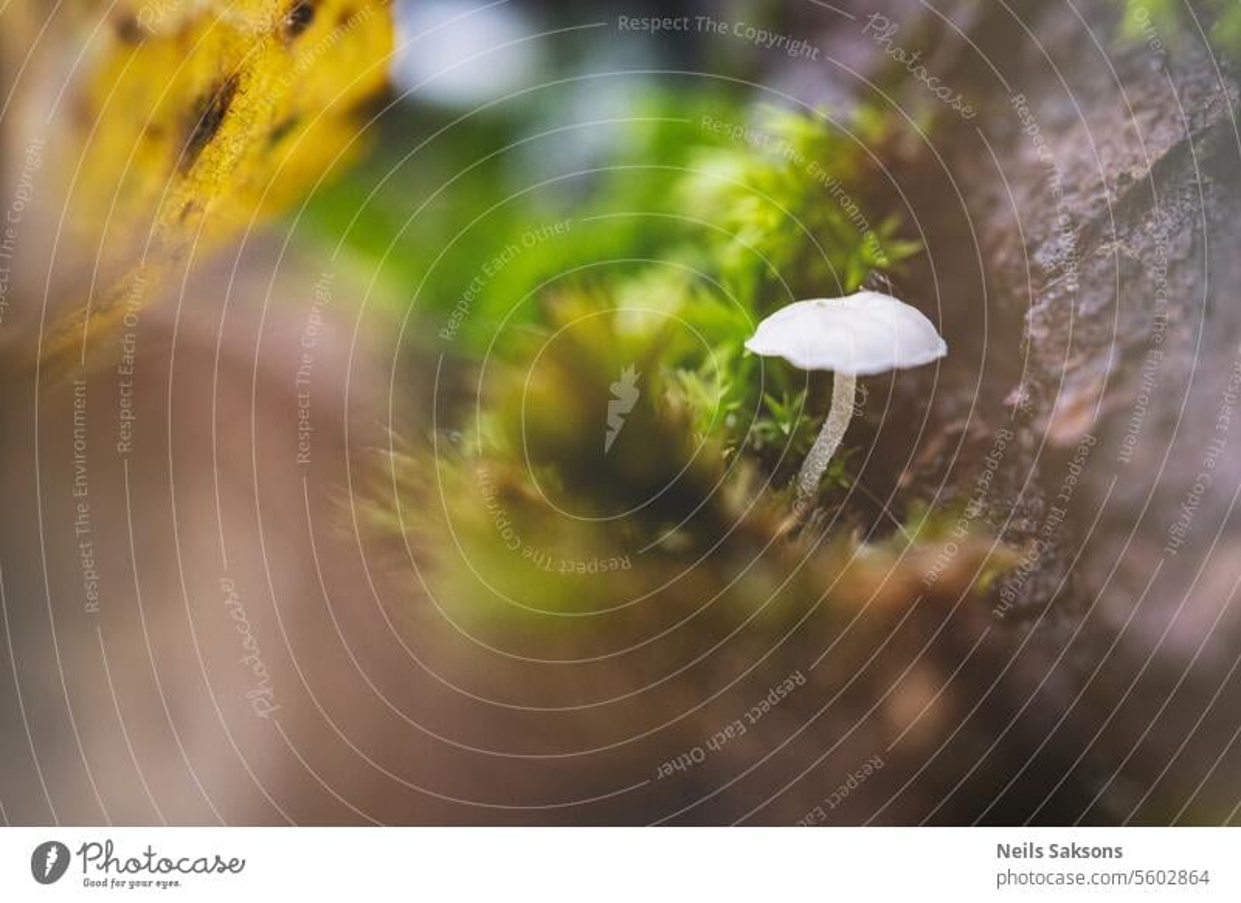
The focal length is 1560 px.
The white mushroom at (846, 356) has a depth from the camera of 5.6 in.
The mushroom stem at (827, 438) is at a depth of 5.6 in.
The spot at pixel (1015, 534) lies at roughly 5.7 in from the camera.
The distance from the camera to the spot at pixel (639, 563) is 5.6 in.
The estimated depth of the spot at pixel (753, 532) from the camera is 5.6 in.
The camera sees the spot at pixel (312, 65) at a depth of 5.5 in.
